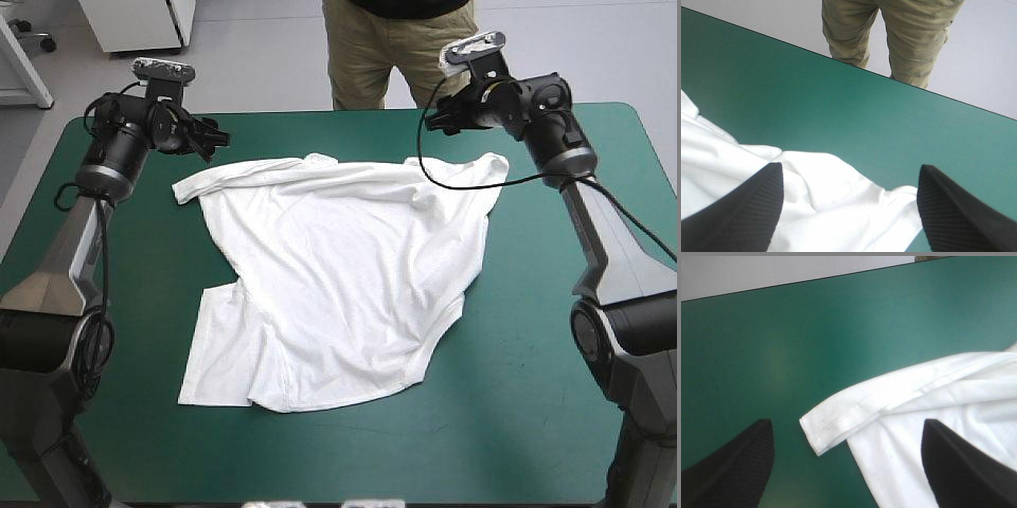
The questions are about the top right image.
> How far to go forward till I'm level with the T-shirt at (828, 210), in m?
Approximately 0.130 m.
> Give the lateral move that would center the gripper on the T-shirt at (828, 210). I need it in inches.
It's 0.9 in to the left.
